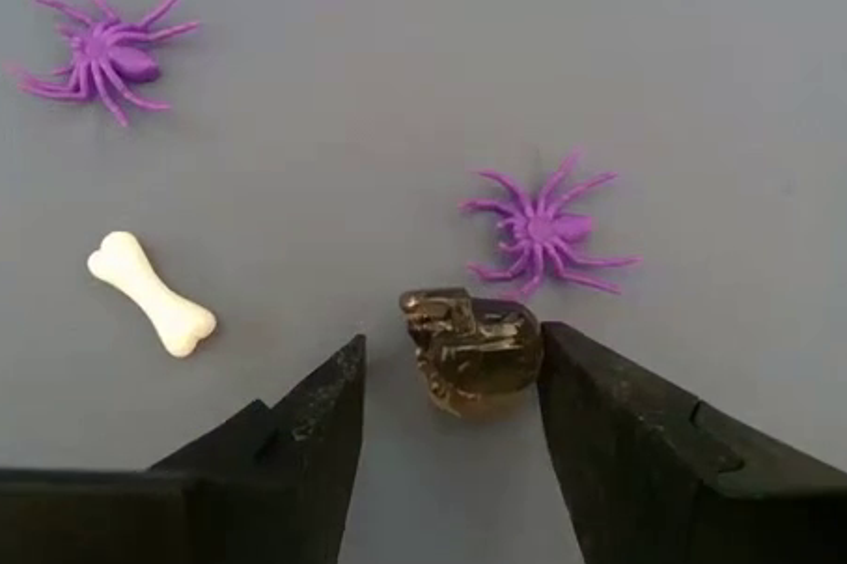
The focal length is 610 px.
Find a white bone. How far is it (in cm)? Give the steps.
Location: (181, 320)
Edge pixels: (100, 242), (198, 340)
Size in the image = √((198 − 100)² + (340 − 242)²) = 139 px
True size ≈ 2.4 cm
Distance from the camera = focal length × true size ÷ size in the image = 610 × 2.4 ÷ 139 = 10.5 cm
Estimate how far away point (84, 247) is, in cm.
10.8
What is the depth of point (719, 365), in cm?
11.1
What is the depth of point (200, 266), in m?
0.11
